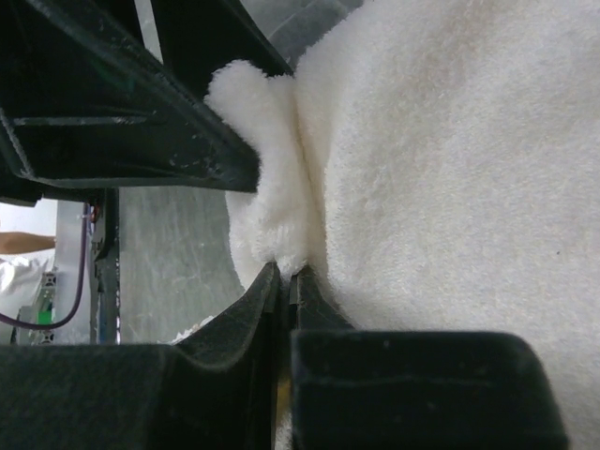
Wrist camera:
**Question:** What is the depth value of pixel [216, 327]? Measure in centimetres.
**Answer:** 8.6 centimetres

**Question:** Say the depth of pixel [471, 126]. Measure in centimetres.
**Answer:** 9.8 centimetres

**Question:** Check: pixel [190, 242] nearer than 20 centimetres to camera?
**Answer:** no

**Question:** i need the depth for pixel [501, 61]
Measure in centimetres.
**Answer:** 9.2 centimetres

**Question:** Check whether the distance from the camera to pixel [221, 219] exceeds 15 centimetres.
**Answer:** yes

